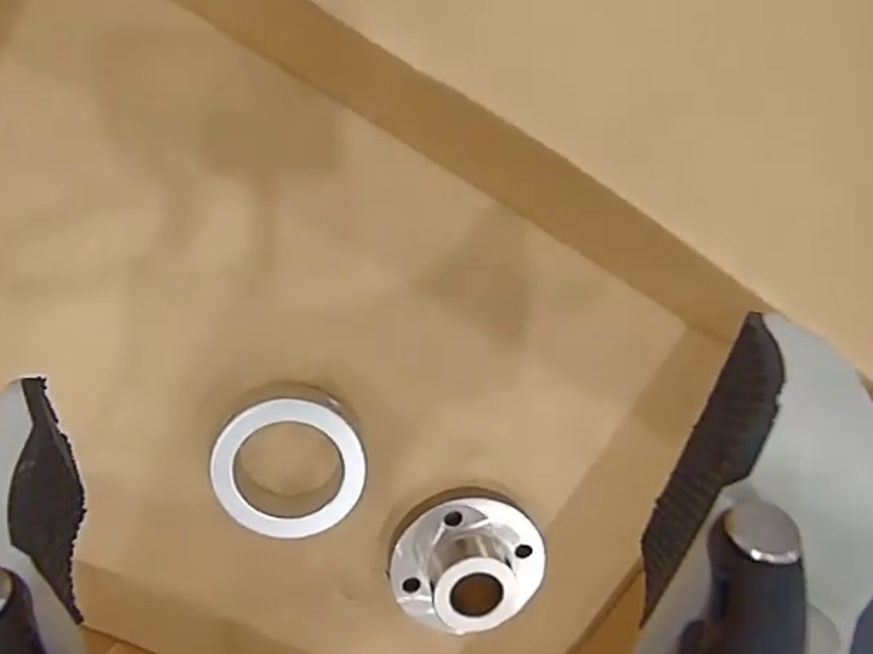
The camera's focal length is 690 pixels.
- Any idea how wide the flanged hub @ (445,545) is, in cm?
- 5.5 cm
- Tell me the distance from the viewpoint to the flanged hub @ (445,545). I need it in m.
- 0.238 m
